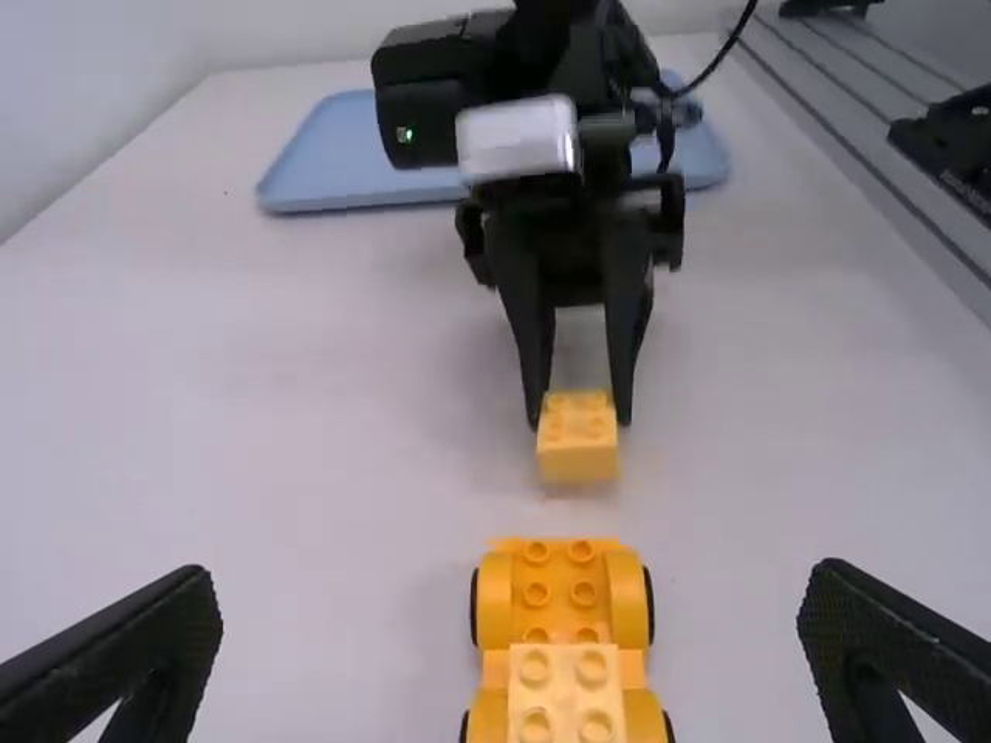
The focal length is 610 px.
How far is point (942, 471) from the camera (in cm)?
25.7
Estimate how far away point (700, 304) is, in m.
0.36
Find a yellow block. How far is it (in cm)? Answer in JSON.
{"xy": [576, 432], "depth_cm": 24.4}
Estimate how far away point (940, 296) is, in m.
0.34
